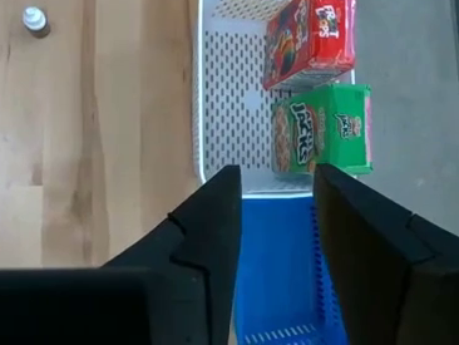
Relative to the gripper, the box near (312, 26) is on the right.
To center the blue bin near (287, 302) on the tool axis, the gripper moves 3 cm to the right and 28 cm down.
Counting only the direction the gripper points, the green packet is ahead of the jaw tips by 23 cm.
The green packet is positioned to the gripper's right.
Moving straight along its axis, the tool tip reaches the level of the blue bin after 23 cm.
